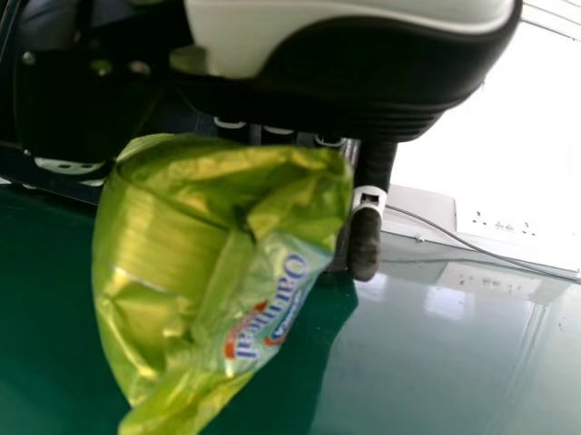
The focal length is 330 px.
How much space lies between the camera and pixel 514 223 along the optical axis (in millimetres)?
617

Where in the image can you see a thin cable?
(463, 241)

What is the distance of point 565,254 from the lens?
55.6cm

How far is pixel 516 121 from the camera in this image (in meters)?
0.701

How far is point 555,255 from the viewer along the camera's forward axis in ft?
1.831

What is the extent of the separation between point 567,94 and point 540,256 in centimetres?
48.0

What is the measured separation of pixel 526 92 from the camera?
2.287 feet

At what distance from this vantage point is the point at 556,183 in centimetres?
67.7

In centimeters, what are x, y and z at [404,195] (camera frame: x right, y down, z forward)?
(21.3, -0.2, 67.4)

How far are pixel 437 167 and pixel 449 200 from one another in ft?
0.289

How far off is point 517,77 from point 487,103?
0.409ft

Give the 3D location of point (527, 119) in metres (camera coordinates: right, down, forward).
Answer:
(0.565, -0.194, 0.700)

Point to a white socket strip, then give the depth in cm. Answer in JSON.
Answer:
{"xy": [495, 220], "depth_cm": 61.9}

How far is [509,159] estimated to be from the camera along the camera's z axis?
69.8 cm

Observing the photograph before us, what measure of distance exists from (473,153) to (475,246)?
0.237m

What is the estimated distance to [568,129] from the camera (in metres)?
0.695
